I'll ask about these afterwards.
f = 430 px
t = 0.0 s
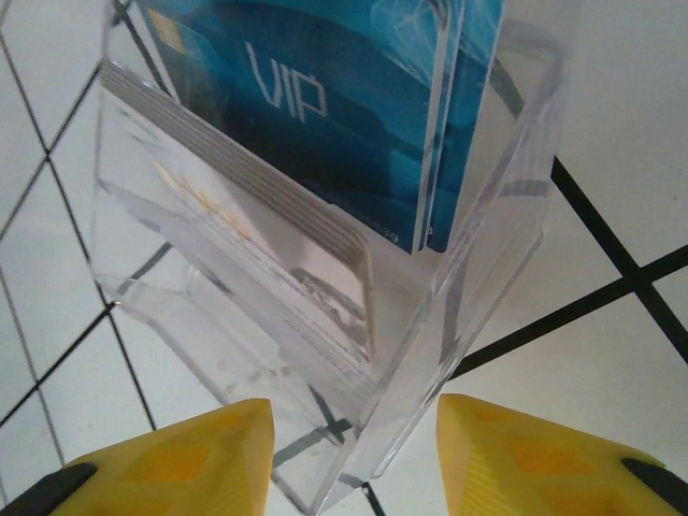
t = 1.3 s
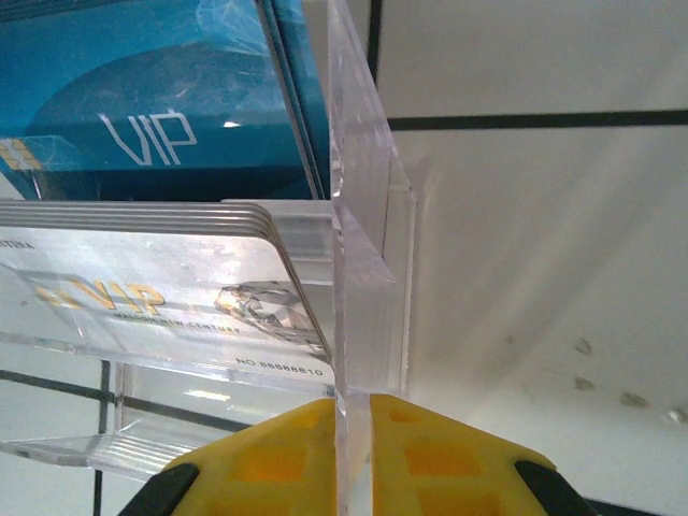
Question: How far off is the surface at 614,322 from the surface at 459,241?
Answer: 4.4 centimetres

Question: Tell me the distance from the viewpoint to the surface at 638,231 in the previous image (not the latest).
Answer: 9.6 centimetres

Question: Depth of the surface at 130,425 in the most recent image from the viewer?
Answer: 15.7 centimetres

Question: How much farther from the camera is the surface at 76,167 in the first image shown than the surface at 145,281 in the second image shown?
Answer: 13.4 centimetres

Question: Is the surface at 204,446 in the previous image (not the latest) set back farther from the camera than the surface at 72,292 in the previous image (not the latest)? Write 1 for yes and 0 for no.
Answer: 0

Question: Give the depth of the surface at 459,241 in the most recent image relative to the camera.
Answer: 11.9 centimetres

